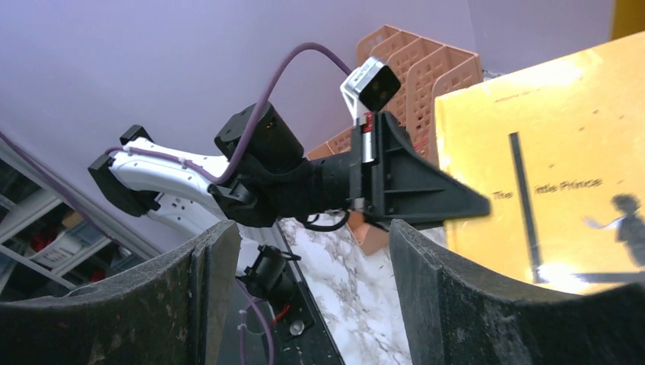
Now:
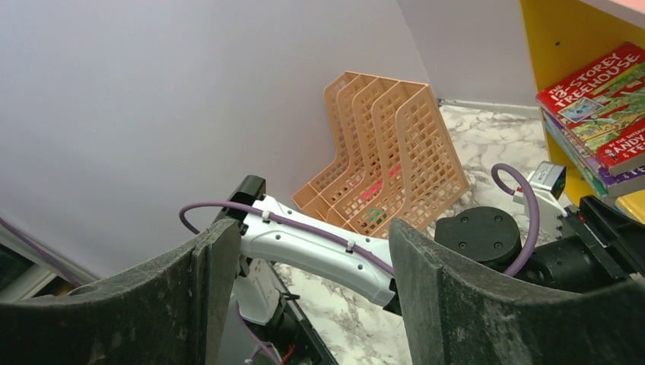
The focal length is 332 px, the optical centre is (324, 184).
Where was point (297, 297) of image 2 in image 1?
[299, 258]
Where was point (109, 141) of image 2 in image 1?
[121, 70]
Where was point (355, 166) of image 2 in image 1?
hidden
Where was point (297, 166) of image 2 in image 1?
[317, 124]
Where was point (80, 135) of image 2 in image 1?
[90, 60]
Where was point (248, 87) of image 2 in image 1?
[275, 29]
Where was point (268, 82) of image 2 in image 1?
[298, 26]
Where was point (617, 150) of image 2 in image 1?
out of view
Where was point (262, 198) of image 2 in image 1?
moved
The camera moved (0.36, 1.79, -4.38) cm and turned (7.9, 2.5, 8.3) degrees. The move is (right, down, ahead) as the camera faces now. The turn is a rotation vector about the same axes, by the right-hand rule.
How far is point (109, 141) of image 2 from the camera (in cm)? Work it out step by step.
Match in image 1: (121, 70)
Lens distortion: small
Corrected for the turn = (121, 70) rotated by (-7.9, -2.5, -8.3) degrees = (96, 147)
Shift in x = 96 - 109 = -13 px
Pixels from centre = 96 - 324 = -228 px
Depth = (focal length · move right - pixels from centre · move ahead) / shift = (332 · 0.36 - (-228) · (-4.38)) / (-13) = (119.52 - 998.64) / (-13) = -879.12 / (-13) = 67.6 cm
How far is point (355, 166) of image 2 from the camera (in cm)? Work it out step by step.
Match in image 1: hidden, so can't triangulate
Estimated depth ≈ 93.1 cm
